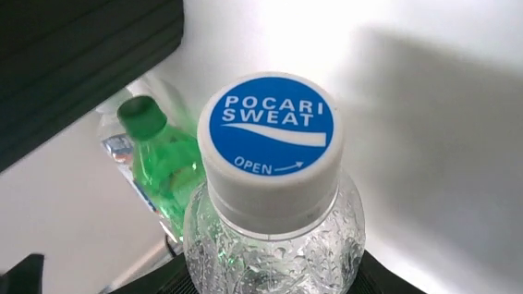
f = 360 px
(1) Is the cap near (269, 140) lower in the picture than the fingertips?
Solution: no
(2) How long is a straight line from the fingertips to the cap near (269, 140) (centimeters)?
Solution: 8.1
